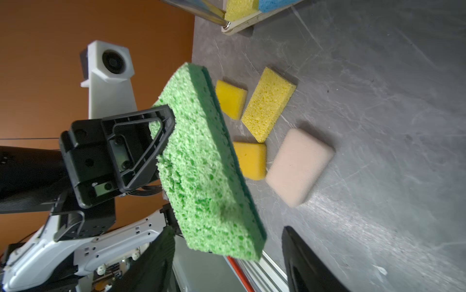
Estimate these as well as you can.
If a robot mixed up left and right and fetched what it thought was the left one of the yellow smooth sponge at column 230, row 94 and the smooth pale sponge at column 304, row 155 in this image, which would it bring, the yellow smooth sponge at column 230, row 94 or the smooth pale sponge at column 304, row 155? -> The smooth pale sponge
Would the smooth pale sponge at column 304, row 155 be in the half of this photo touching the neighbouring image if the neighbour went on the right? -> Yes
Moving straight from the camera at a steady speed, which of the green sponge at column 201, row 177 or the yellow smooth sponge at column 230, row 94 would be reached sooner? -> The green sponge
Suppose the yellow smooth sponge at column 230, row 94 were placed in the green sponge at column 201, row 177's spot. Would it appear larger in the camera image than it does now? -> Yes
